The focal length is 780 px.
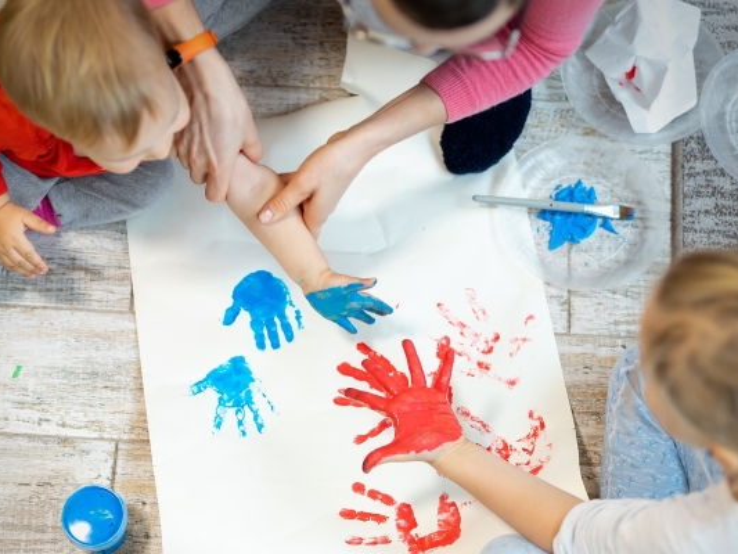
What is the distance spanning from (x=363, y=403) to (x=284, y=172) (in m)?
0.34

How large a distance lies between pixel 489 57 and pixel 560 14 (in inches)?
7.5

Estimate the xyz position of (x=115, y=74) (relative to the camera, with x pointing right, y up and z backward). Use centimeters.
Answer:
(-24, 19, -74)

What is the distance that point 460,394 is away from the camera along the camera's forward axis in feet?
3.40

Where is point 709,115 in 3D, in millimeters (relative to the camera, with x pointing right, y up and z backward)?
(507, 240, -1144)

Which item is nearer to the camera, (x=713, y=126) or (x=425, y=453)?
(x=425, y=453)

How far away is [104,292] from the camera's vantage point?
1103mm

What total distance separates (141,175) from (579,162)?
2.04 ft

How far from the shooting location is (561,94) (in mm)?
1166

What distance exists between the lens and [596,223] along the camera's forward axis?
1.11 metres

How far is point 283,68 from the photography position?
1.18 metres

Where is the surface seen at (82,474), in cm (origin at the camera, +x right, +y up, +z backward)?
(-38, -26, -105)

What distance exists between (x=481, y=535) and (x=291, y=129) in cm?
62

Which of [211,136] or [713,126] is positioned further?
[713,126]

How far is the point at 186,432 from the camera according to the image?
1.03 m

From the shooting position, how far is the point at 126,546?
40.4 inches

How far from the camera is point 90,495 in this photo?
0.99 meters

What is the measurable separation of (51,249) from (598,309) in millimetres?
783

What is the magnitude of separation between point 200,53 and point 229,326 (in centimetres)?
36

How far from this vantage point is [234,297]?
1.07m

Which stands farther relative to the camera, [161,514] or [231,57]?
[231,57]
